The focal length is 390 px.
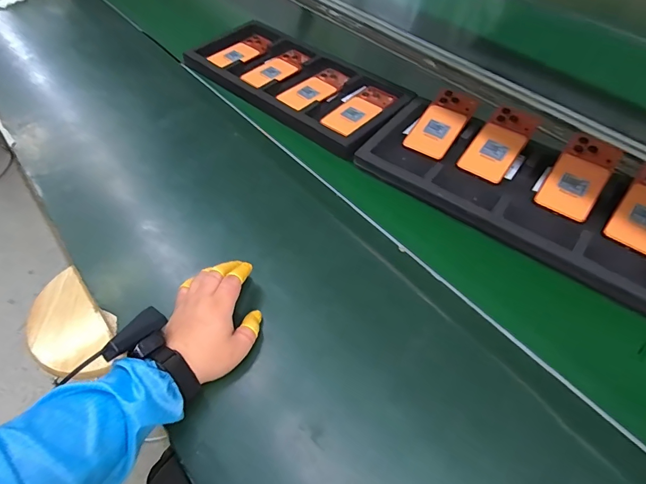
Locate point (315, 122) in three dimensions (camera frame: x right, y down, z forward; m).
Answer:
(-0.016, -0.230, 0.760)

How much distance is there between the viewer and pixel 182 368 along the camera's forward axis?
435 millimetres

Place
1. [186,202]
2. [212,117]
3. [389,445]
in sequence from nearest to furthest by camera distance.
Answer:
1. [389,445]
2. [186,202]
3. [212,117]

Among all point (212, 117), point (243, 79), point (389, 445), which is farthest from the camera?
point (243, 79)

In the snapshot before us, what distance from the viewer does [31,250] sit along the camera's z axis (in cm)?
142.7

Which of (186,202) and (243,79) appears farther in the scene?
(243,79)

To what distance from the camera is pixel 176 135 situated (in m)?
0.745

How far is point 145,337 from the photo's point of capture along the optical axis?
16.77 inches

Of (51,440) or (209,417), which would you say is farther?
(209,417)

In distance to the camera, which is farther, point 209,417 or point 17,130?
point 17,130

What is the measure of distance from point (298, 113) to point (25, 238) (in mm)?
1286

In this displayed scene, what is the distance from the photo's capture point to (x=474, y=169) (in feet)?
2.237

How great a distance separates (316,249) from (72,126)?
582 millimetres

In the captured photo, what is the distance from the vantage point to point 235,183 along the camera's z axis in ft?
2.262

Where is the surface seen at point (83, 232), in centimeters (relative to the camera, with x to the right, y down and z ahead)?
(-38.2, -1.6, 60.6)

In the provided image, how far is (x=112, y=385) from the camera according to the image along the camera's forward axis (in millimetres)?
381

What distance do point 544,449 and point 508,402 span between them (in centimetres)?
5.6

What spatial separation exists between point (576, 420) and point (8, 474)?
55.3cm

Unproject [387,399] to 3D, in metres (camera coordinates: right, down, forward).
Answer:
(0.075, 0.188, 0.475)

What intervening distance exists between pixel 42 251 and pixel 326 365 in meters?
1.417

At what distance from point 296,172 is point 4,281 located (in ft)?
4.307

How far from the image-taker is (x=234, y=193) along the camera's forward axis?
681mm

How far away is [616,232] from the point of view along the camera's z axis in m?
0.608
